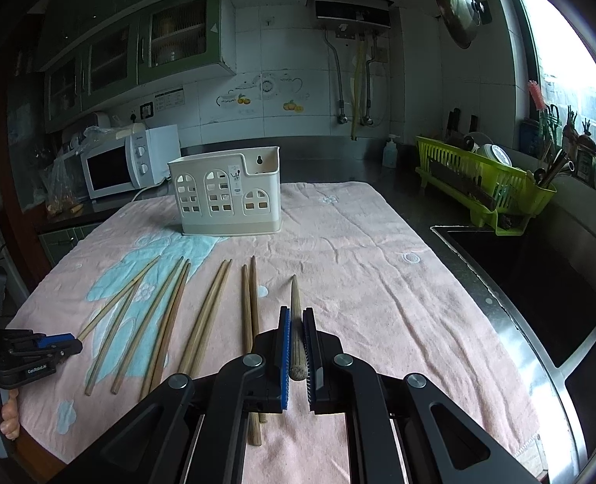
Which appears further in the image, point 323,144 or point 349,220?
point 323,144

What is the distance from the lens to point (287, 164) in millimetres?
1044

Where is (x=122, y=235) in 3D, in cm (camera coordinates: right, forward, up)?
(-39.9, 43.9, 2.1)

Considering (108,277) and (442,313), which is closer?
(442,313)

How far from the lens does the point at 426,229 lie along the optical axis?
1.540 ft

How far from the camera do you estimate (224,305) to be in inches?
10.45

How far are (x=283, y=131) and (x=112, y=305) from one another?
3.558 ft

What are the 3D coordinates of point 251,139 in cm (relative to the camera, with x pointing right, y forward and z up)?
(-22.8, 110.4, 51.5)

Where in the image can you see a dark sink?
[534, 285]

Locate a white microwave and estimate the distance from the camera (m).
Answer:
[128, 165], 0.757 m

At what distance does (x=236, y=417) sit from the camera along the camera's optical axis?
4.5cm

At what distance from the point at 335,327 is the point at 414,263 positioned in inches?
6.81

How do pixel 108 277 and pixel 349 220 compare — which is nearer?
pixel 108 277

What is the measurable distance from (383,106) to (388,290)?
112.0 centimetres

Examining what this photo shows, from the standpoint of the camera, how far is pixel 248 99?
101.4cm

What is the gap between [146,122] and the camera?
3.257 ft

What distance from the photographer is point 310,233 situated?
0.412m

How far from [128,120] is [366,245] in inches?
54.92

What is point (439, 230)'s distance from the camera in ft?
1.518

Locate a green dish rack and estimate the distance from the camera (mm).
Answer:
[484,184], 440 mm
